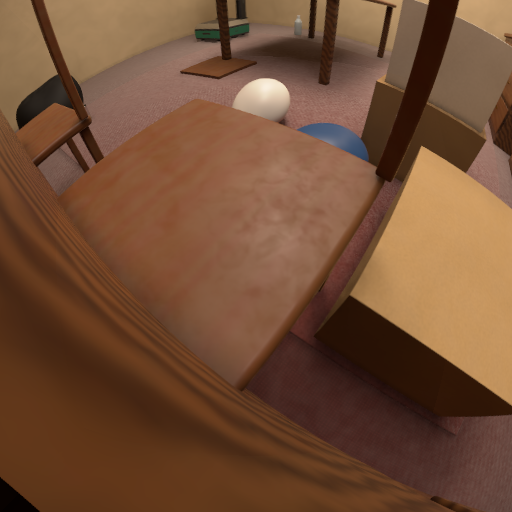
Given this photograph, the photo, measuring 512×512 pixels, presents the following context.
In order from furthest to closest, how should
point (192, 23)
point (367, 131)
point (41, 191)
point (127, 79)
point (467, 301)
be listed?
point (192, 23) > point (127, 79) > point (367, 131) > point (467, 301) > point (41, 191)

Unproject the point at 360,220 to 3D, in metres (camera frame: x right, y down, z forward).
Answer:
(0.134, -0.046, 0.306)

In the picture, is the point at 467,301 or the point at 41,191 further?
the point at 467,301

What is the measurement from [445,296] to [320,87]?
5.257 ft

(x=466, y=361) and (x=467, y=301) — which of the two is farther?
(x=467, y=301)

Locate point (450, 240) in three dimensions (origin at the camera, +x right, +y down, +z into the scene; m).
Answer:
(0.405, -0.032, 0.421)

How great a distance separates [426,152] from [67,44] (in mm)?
3446

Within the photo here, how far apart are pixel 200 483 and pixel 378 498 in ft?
0.339

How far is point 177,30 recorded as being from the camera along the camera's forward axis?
250.9cm

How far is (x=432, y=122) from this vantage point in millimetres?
664

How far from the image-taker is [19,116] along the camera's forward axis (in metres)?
1.041

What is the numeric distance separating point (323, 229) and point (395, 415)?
0.612m

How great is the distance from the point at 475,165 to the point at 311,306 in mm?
1387

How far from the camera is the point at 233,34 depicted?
2.255m

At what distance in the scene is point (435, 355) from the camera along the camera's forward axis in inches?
12.77

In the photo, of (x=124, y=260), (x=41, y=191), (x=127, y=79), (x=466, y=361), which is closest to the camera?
(x=41, y=191)

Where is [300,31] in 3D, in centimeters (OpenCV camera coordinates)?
(58.3, -294.1, 238.0)

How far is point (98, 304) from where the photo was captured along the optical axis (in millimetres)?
72

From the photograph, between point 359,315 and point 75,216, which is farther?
point 359,315

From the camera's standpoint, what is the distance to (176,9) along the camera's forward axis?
7.306ft

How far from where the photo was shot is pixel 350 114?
4.016 ft

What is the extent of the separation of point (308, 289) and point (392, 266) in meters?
0.230

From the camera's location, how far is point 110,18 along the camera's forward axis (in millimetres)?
1704
